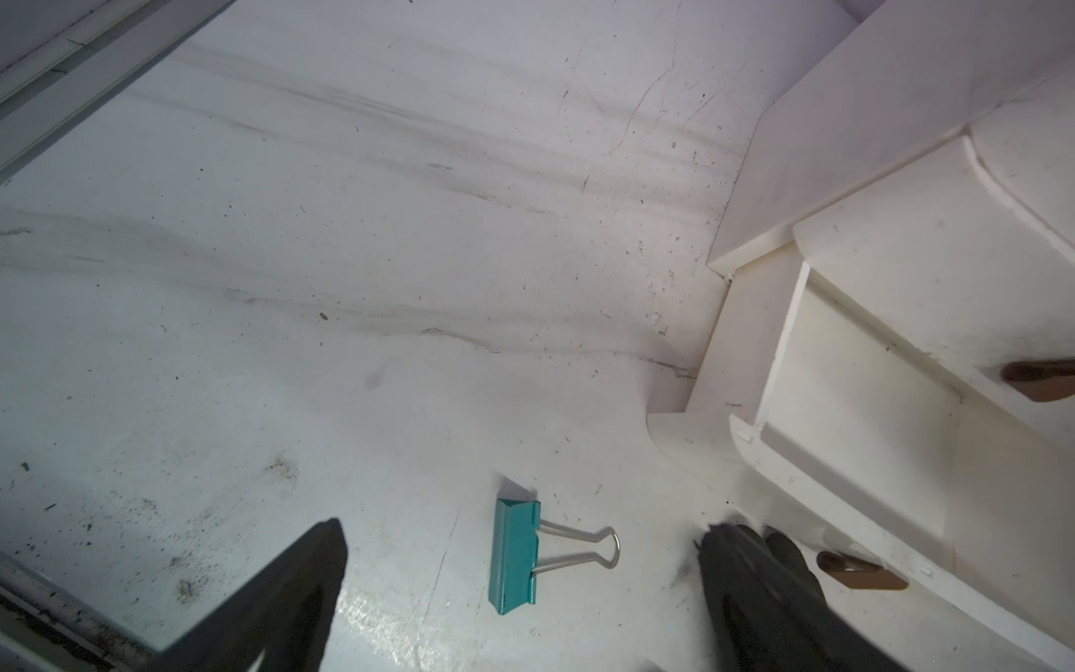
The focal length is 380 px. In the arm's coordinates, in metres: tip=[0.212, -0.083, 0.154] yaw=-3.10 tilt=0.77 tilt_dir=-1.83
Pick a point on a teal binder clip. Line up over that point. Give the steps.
Teal binder clip: pixel (517, 568)
Going straight down, the gripper lands at: (466, 482)
Offset right in the image ≈ 0.028 m
Offset up in the image ≈ -0.042 m
Image right, in the arm's axes = (cos(yaw), sin(yaw)) = (cos(-3.10), sin(-3.10)) = (-0.999, -0.042)
Image up, in the arm's axes = (-sin(yaw), cos(yaw)) = (0.042, -0.999)
Move = offset right × image right + offset up × image up = 0.028 × (-0.999, -0.042) + (-0.042) × (0.042, -0.999) = (-0.030, 0.041) m
Target = tip + move = (0.212, -0.083) + (-0.030, 0.041) = (0.182, -0.042) m
Distance to move = √((-0.030)² + 0.041²) = 0.051 m
Lined up before moving (within 0.02 m)? 0.051 ≥ 0.02, so no
